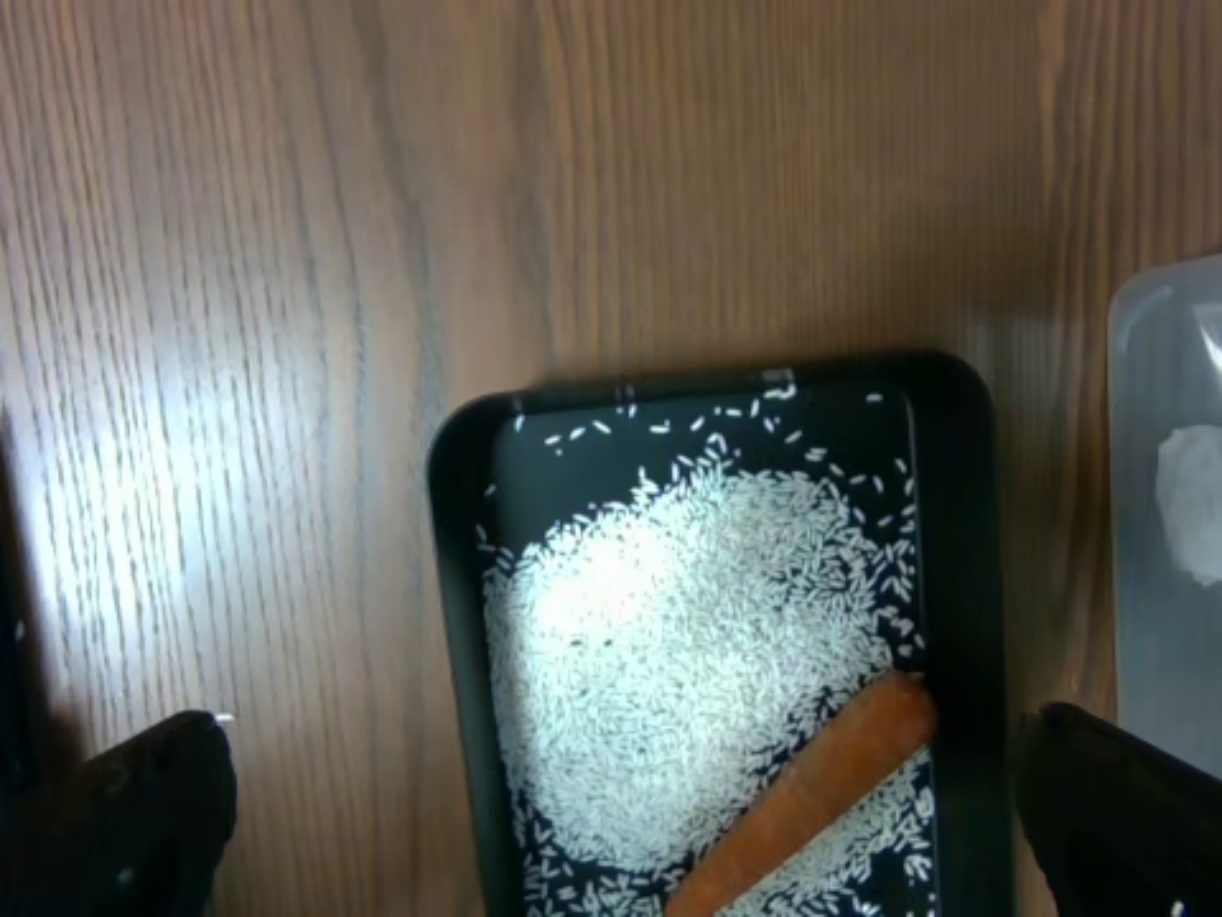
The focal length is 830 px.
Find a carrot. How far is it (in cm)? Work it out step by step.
Pixel: (879, 729)
Opposite edges: (777, 780), (821, 829)
Size in pixels = √((821 − 777)² + (829 − 780)²) = 66 px
Physical size ≈ 2.3 cm
Depth = focal length × physical size / size in pixels = 830 × 2.3 / 66 = 28.9 cm
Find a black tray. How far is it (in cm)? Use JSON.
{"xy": [930, 408], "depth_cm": 30.3}
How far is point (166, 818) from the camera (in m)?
0.083
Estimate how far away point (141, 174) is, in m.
0.276
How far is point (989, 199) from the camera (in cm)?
30.8
